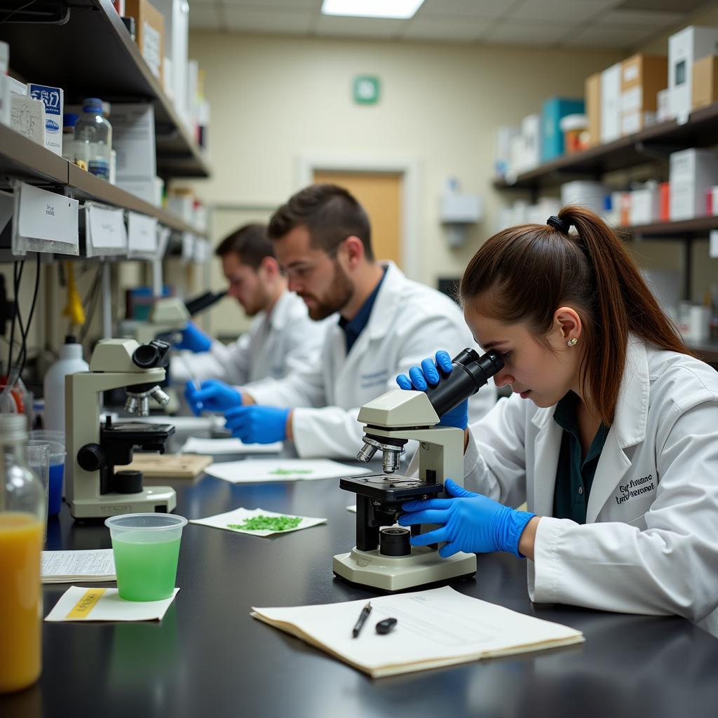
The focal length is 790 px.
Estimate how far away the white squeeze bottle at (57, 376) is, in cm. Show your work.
Edge pixels: (78, 342), (44, 429)
True span ≈ 21.2 cm
Span in the image = sqrt((78 - 44)^2 + (429 - 342)^2) = 93 px
Depth = focal length * true span / span in the image = 790 * 21.2 / 93 = 180.1 cm
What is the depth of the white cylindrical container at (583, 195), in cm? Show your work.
Edge pixels: (560, 195), (606, 195)
True span ≈ 27.1 cm
Span in the image = 606 - 560 = 46 px
Depth = focal length * true span / span in the image = 790 * 27.1 / 46 = 465.4 cm
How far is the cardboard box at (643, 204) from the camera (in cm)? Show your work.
Edge pixels: (646, 183), (646, 224)
True span ≈ 20.6 cm
Span in the image = 224 - 183 = 41 px
Depth = focal length * true span / span in the image = 790 * 20.6 / 41 = 396.9 cm
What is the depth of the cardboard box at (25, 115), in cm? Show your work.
Edge pixels: (12, 92), (43, 145)
True span ≈ 8.9 cm
Span in the image = sqrt((43 - 12)^2 + (145 - 92)^2) = 61 px
Depth = focal length * true span / span in the image = 790 * 8.9 / 61 = 115.3 cm
